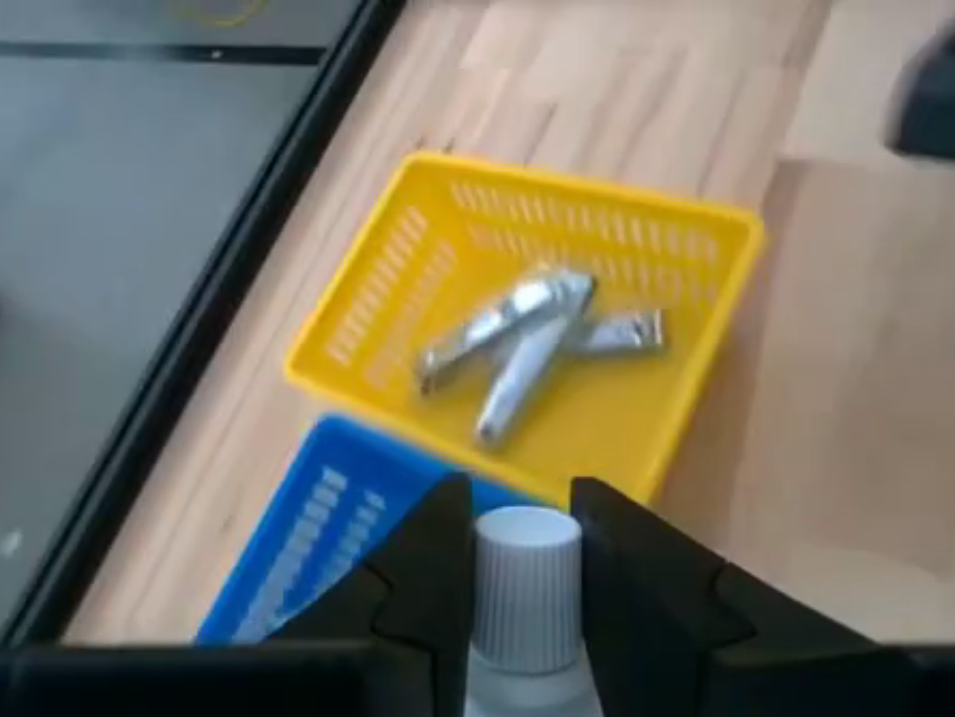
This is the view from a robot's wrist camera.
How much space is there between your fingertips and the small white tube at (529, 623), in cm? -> About 2.5 centimeters from the small white tube at (529, 623).
